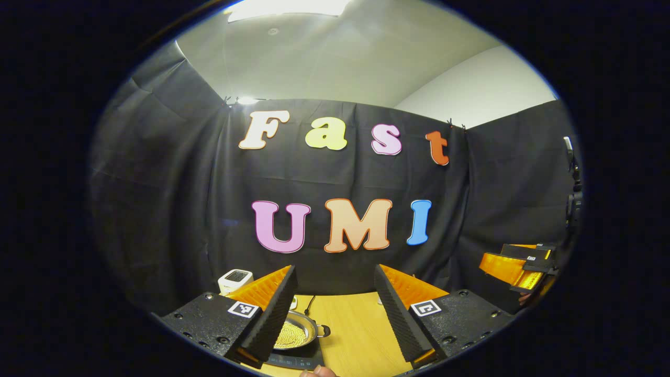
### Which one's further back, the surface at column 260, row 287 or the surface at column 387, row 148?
the surface at column 387, row 148

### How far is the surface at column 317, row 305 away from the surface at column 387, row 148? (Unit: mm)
~1006 mm

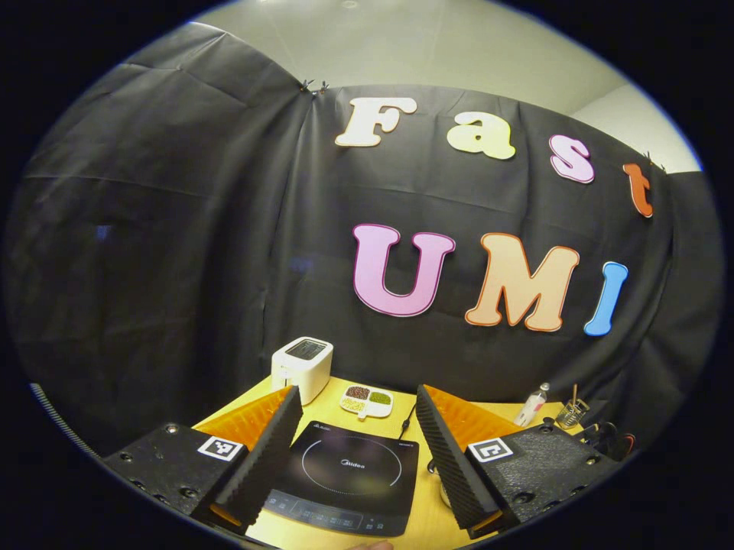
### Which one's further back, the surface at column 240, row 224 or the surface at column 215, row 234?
the surface at column 240, row 224

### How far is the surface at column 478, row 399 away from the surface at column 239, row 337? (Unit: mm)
~875 mm

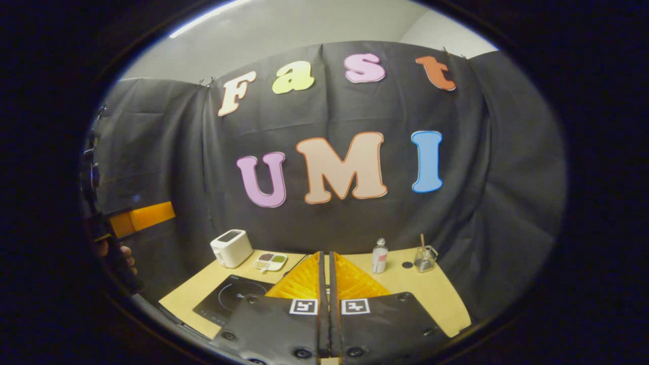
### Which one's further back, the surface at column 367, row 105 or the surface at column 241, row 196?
the surface at column 241, row 196

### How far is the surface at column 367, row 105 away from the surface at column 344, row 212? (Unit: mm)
~554 mm

